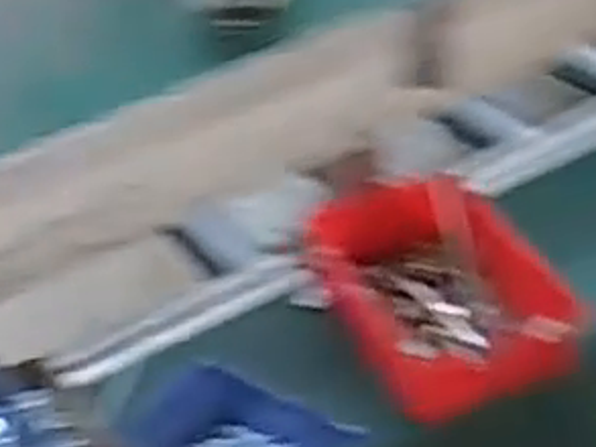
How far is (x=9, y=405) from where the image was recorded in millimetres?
880

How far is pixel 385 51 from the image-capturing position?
49.8cm

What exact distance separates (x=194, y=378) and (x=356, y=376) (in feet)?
0.47

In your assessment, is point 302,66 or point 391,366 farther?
point 391,366

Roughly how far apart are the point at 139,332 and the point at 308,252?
0.472ft

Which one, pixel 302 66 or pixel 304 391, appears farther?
pixel 304 391

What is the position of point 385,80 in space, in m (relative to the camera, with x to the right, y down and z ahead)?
(0.034, -0.055, 0.508)

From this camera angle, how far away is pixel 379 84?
0.51m

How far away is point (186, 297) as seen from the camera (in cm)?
104.7

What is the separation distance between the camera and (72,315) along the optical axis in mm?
1029

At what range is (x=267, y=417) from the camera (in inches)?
34.53

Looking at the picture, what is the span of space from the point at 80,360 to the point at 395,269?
25.6cm

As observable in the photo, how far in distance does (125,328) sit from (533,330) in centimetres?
32.3

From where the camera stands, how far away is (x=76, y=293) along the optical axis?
1029mm

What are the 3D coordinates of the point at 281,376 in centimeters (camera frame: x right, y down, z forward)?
(-1.2, 11.2, 97.3)

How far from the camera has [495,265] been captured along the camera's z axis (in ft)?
3.25

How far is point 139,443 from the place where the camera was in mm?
885

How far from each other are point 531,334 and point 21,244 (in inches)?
18.37

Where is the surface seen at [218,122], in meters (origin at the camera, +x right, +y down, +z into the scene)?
(-0.031, -0.040, 0.520)

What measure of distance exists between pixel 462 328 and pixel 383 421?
0.316ft
